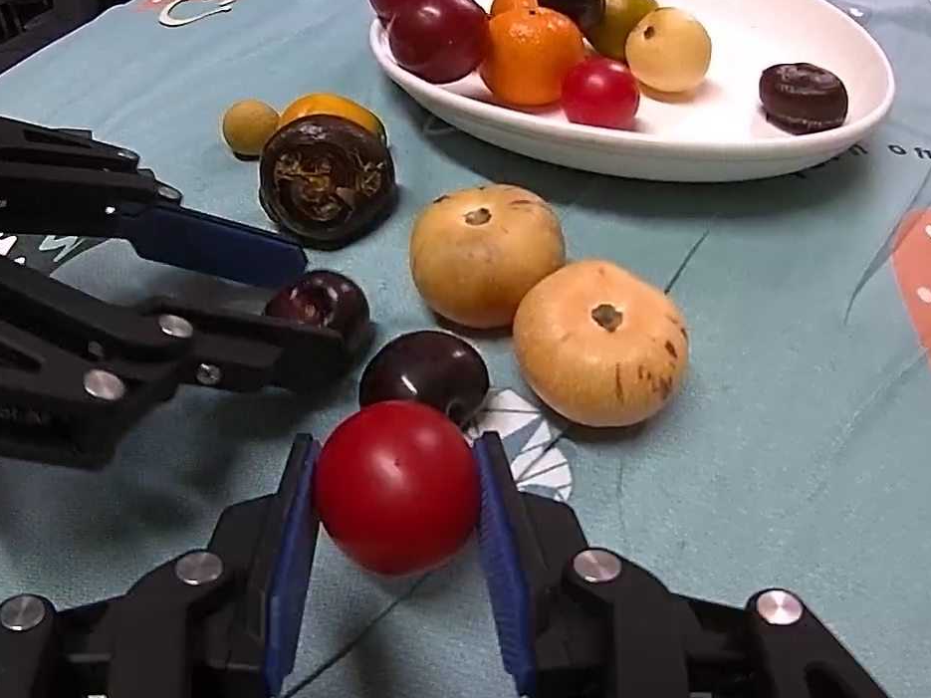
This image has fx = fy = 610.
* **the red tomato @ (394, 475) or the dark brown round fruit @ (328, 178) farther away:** dark brown round fruit
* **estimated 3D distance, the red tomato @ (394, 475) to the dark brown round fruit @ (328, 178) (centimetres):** 12
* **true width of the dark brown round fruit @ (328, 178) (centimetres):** 5
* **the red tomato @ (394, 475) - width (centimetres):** 3
